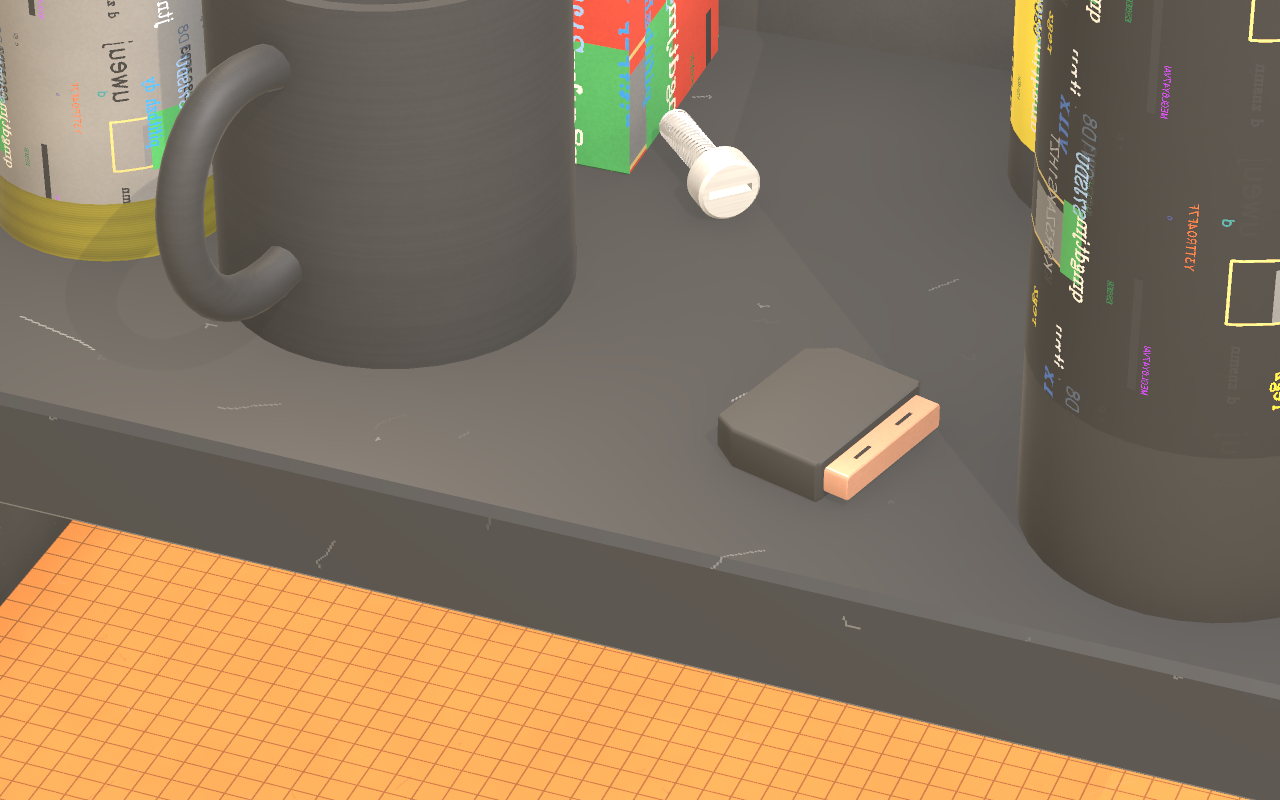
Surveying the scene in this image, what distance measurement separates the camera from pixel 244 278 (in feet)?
3.140

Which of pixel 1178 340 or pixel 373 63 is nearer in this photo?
pixel 1178 340

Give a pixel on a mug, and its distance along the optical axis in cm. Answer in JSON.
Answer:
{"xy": [377, 176], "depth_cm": 94.9}

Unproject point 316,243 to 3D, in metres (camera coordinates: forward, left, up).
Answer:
(0.962, 0.068, 0.033)

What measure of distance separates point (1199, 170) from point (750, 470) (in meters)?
0.140

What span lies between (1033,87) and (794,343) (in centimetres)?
8.4

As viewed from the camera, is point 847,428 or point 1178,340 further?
point 847,428

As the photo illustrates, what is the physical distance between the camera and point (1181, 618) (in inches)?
35.52

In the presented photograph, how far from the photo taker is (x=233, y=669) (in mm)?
2074

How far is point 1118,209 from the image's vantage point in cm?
85.8

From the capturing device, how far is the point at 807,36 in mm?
1092

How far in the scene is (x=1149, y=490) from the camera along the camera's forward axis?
0.888 meters

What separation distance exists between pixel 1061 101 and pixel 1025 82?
155 millimetres

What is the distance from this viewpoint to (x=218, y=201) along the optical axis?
985 mm

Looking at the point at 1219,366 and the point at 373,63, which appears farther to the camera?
the point at 373,63

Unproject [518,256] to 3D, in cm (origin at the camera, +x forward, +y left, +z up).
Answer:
(97.4, 2.6, 3.1)

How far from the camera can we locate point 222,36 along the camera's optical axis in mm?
952

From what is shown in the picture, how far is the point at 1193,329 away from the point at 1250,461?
3.3 centimetres
